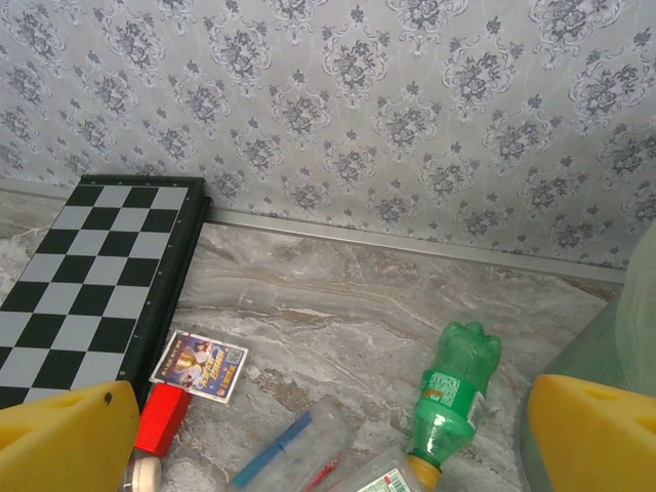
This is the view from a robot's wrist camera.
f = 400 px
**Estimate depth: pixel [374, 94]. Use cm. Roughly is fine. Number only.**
41

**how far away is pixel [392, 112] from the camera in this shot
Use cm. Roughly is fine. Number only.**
42

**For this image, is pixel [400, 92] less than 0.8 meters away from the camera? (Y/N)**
Y.

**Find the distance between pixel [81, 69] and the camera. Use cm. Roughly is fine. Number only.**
45

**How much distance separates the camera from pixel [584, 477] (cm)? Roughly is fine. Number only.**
8

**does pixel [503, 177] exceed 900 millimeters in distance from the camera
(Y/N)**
N.

